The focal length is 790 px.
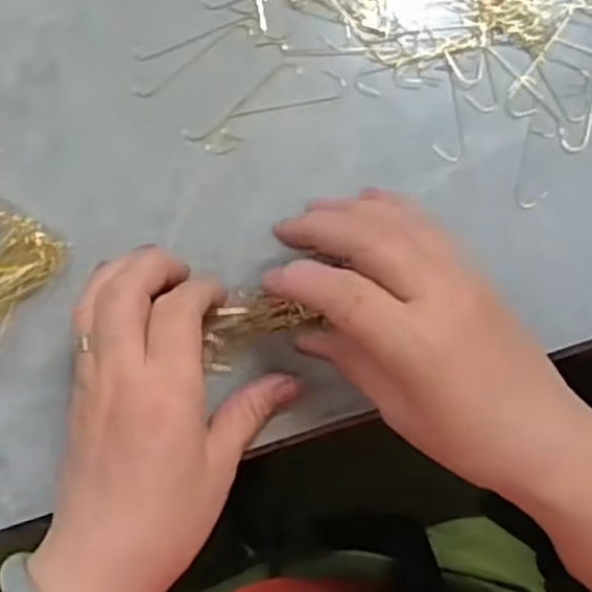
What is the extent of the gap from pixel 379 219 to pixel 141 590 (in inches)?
6.86

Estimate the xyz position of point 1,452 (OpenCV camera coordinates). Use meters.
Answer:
(-0.133, 0.071, 0.351)

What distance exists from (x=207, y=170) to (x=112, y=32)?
0.083m

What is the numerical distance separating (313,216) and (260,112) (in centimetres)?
7.6

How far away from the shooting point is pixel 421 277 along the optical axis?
12.27 inches

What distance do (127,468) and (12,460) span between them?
0.083m

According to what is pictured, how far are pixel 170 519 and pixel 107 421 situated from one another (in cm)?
4.6

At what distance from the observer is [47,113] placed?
0.374 m

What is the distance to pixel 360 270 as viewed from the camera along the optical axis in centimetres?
31.6

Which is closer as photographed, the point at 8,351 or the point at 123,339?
the point at 123,339

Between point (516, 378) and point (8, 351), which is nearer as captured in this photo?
point (516, 378)

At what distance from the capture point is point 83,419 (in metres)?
0.316

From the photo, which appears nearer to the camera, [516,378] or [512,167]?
[516,378]

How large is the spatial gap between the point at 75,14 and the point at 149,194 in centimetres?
9.6

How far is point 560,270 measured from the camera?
1.211ft

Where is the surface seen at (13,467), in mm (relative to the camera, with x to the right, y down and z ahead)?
(-128, 77, 351)

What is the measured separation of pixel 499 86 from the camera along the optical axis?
1.257 feet

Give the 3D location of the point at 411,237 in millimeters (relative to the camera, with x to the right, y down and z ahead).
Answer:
(47, -24, 322)

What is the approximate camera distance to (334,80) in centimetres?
38.2

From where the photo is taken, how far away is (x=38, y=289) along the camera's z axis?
36.0 cm

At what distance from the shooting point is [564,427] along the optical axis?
309 millimetres
